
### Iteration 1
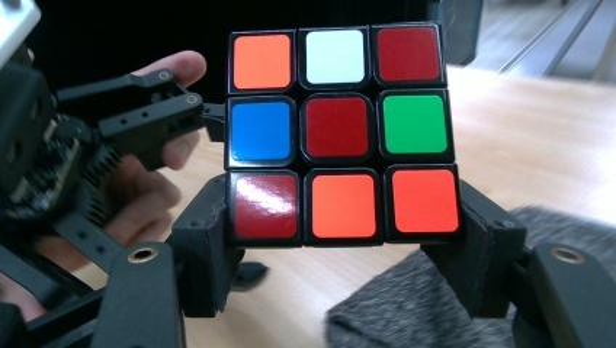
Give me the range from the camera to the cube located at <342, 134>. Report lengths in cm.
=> 8.4 cm

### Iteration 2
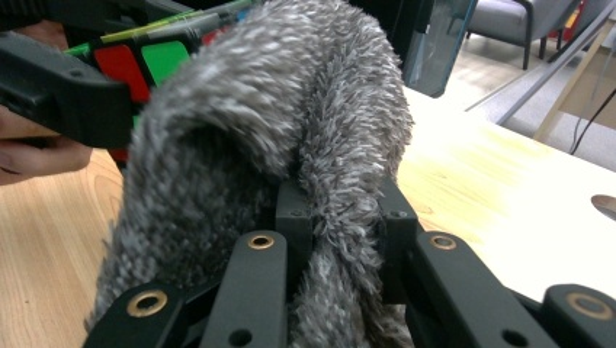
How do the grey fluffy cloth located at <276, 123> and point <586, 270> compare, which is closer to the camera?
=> the grey fluffy cloth located at <276, 123>
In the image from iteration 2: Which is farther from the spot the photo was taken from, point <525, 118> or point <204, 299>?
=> point <525, 118>
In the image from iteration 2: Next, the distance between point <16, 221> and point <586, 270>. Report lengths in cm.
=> 48.2 cm
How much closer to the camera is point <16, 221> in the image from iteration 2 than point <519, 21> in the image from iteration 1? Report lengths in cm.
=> 201.7 cm
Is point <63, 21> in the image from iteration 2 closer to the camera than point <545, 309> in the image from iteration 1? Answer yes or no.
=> no
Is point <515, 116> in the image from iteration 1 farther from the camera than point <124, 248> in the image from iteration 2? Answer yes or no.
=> yes
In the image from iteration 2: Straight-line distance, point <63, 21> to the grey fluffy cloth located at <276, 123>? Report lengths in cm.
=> 12.3 cm
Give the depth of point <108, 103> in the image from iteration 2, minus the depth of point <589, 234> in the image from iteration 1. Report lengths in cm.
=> -13.1 cm
